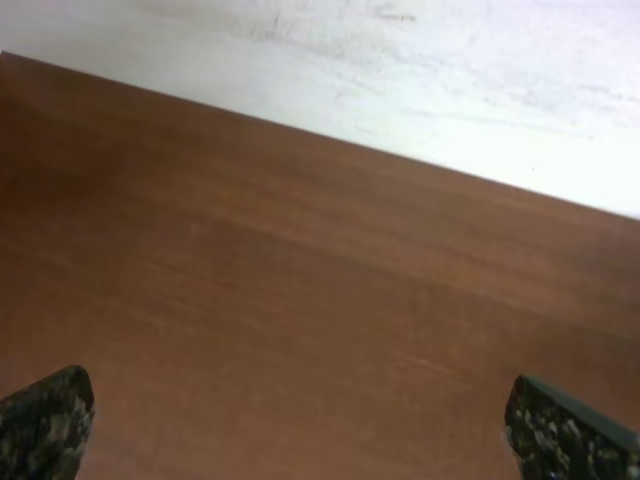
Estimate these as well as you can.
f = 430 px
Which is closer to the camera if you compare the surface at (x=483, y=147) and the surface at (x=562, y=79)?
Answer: the surface at (x=562, y=79)
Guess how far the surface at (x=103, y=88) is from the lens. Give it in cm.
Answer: 56.0 cm
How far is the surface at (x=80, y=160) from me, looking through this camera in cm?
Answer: 50.3 cm
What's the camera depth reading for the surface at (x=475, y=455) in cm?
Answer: 37.1 cm
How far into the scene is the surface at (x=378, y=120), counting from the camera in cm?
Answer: 49.1 cm
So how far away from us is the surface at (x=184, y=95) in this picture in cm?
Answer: 55.4 cm
